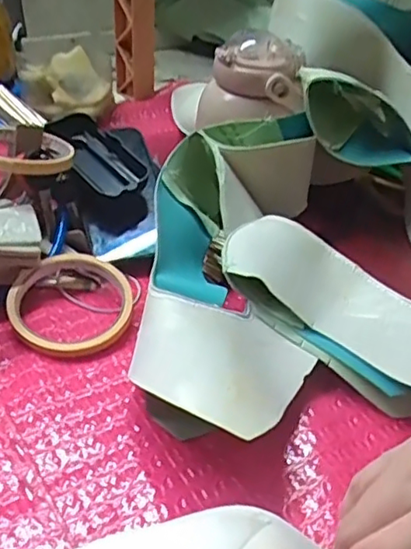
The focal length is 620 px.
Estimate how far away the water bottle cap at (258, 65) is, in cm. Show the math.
Opposite edges: (213, 64), (304, 64)
Real span: about 8.1 cm
Span in pixels = 304 - 213 = 91 px
Depth = focal length * real span / span in pixels = 620 * 8.1 / 91 = 55.2 cm
